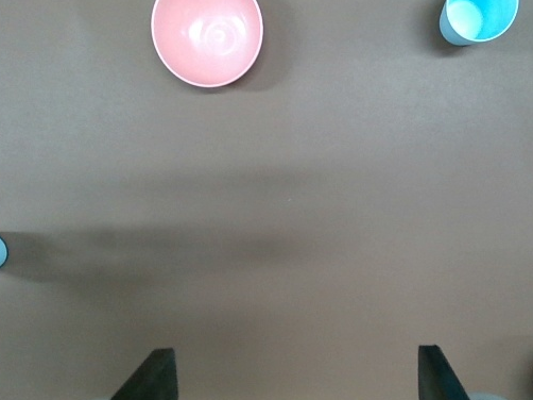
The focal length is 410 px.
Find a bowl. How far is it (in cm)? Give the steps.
Location: (207, 18)
Opposite edges: (157, 52), (256, 2)
Span in pixels = √((256 - 157)² + (52 - 2)²) = 111 px
Physical span ≈ 13.3 cm
Distance = focal length × physical span / span in pixels = 410 × 13.3 / 111 = 49.1 cm
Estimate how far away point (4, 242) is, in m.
0.598
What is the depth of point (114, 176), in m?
0.574
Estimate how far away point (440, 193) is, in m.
0.559
